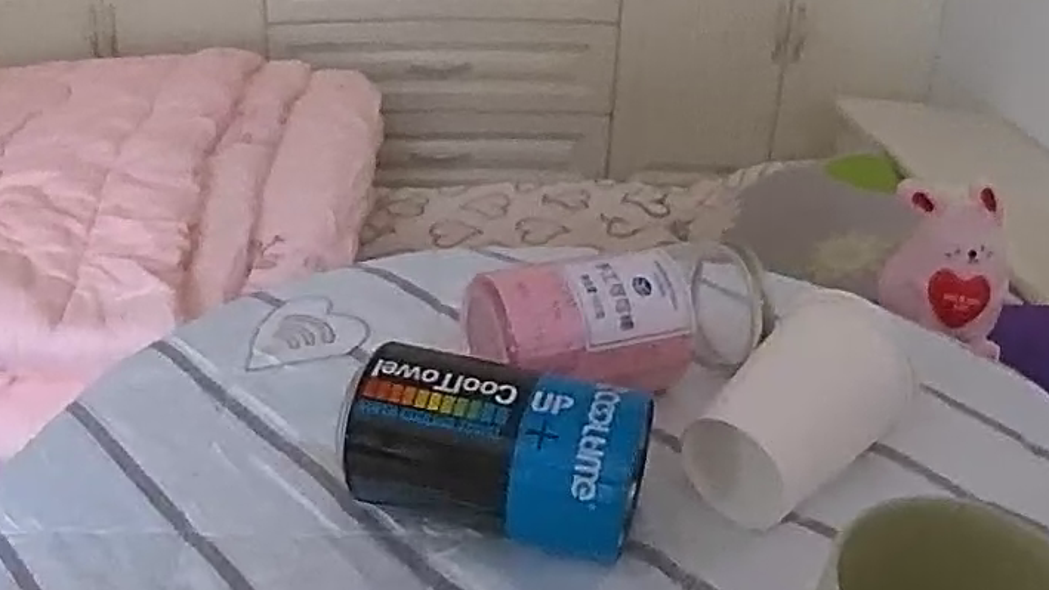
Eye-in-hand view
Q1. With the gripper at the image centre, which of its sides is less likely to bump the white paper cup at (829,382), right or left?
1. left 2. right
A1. 1

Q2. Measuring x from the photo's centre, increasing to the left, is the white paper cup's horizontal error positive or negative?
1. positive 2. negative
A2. 2

